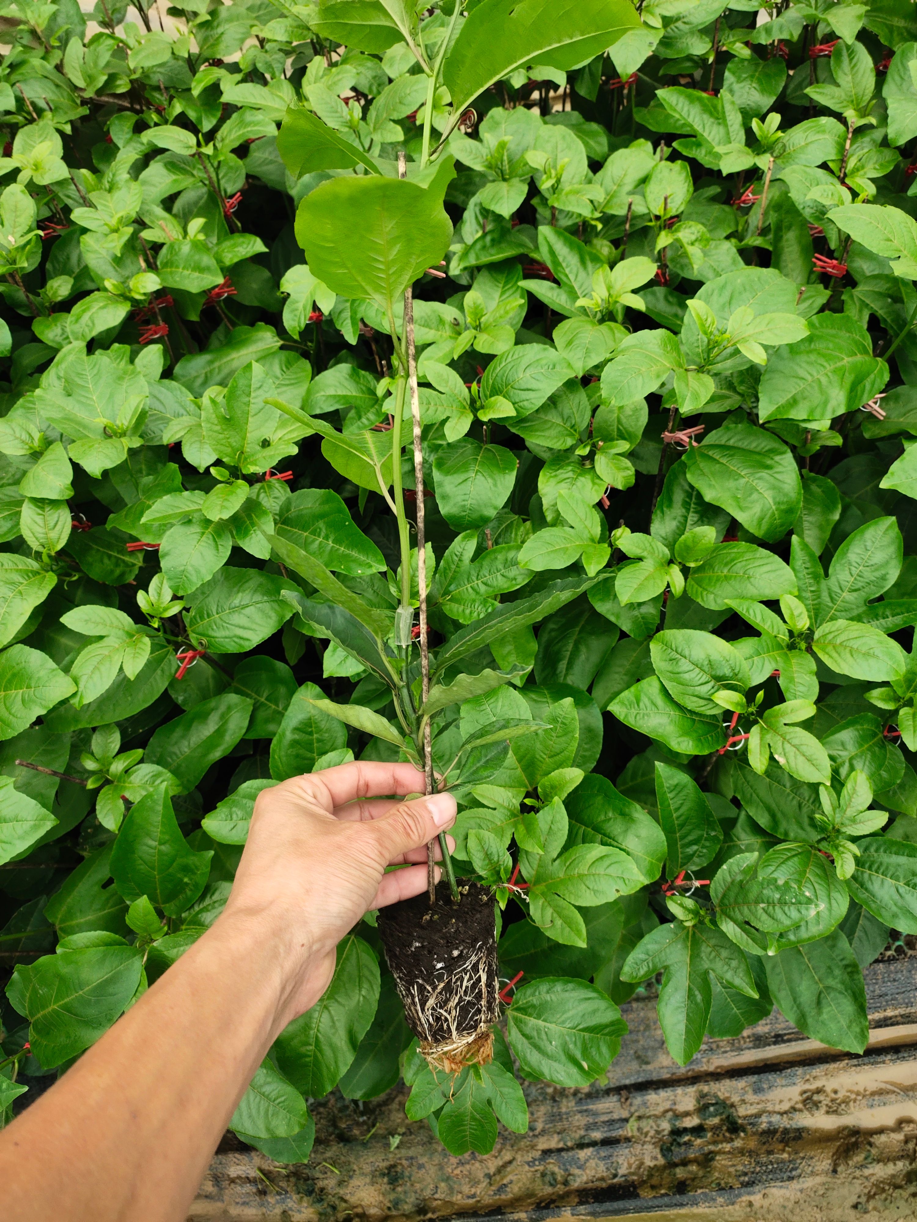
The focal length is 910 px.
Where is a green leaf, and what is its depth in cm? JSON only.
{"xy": [332, 1023], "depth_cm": 51.7}
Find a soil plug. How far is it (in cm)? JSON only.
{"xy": [445, 972], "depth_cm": 44.3}
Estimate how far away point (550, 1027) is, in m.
0.509
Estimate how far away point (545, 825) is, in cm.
48.4
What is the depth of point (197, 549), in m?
0.513
